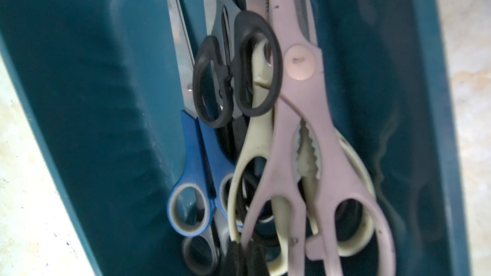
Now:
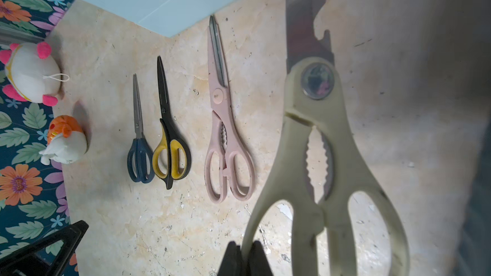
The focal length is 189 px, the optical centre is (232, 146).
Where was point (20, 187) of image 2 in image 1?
out of view
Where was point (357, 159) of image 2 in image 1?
moved
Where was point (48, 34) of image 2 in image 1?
out of view
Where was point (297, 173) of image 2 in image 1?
moved
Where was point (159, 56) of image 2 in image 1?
out of view
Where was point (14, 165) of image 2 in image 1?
out of view
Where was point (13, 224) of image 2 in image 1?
out of view
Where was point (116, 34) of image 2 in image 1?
out of view
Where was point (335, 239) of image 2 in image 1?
moved
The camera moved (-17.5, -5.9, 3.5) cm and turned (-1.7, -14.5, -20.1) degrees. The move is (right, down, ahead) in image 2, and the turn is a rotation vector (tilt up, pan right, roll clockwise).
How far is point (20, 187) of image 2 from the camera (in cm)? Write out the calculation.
Match in image 1: out of view, so can't triangulate
Estimated depth ≈ 52.5 cm
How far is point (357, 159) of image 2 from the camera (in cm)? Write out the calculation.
Match in image 1: it moved, so can't triangulate
Estimated depth ≈ 7.9 cm
